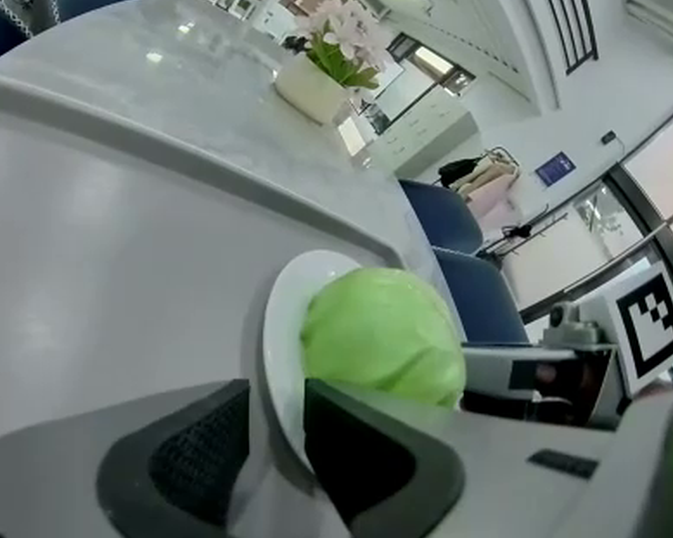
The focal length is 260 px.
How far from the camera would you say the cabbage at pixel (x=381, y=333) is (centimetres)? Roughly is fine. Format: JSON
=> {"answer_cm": 13}
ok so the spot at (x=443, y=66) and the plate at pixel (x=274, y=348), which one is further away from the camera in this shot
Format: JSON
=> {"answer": "spot at (x=443, y=66)"}
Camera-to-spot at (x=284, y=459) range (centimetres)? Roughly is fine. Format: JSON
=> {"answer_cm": 11}
